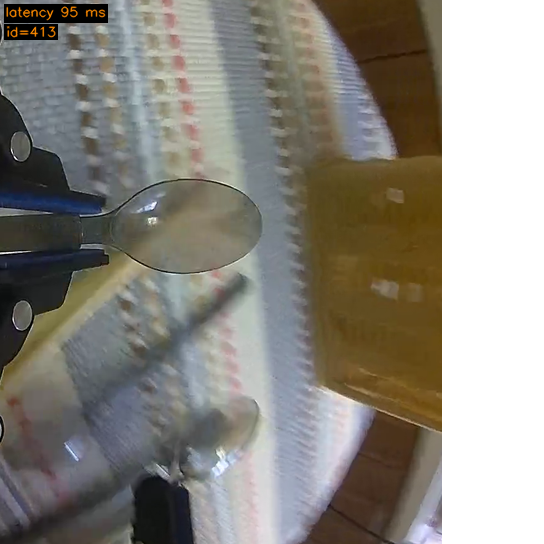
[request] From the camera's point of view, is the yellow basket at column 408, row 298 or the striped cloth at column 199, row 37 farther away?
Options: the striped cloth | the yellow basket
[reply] the yellow basket
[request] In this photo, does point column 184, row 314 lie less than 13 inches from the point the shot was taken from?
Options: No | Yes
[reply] Yes
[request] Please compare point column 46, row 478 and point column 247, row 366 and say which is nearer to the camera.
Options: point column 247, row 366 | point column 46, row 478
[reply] point column 46, row 478
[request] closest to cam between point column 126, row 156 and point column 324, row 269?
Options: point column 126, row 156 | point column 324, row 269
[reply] point column 126, row 156
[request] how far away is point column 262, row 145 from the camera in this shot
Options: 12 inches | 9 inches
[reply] 9 inches
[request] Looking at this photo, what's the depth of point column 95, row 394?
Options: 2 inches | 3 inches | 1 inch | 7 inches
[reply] 7 inches
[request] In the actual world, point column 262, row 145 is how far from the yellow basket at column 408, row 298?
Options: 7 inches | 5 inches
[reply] 5 inches
